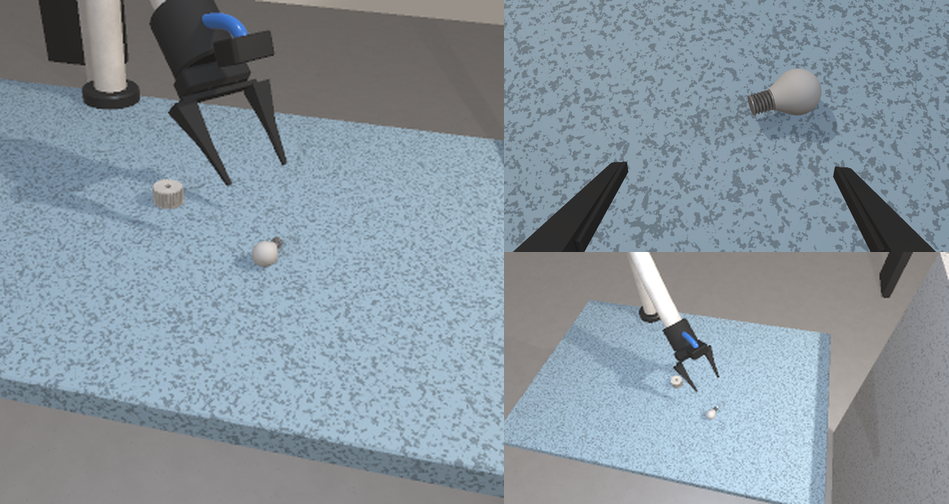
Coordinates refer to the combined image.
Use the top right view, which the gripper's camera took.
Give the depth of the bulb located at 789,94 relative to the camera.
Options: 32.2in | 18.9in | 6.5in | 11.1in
6.5in
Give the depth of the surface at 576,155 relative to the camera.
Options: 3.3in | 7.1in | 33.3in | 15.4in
7.1in
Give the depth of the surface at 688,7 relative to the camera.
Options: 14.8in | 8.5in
8.5in
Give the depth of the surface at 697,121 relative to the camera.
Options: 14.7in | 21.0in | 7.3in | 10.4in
7.3in
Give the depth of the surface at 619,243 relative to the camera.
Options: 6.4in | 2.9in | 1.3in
6.4in
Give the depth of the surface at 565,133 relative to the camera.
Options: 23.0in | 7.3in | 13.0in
7.3in
